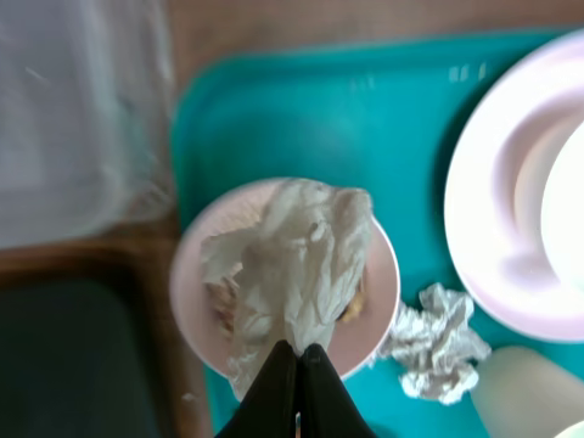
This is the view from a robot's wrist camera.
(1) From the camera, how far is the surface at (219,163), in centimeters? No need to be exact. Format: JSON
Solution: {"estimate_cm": 24}
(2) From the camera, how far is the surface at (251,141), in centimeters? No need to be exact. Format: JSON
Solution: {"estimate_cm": 24}
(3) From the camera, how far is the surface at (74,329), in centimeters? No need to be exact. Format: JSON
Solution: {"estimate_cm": 26}
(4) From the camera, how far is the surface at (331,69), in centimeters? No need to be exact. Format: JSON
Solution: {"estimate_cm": 23}
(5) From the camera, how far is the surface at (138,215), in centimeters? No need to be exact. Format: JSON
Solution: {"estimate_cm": 25}
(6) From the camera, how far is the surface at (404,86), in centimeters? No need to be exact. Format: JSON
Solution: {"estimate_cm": 24}
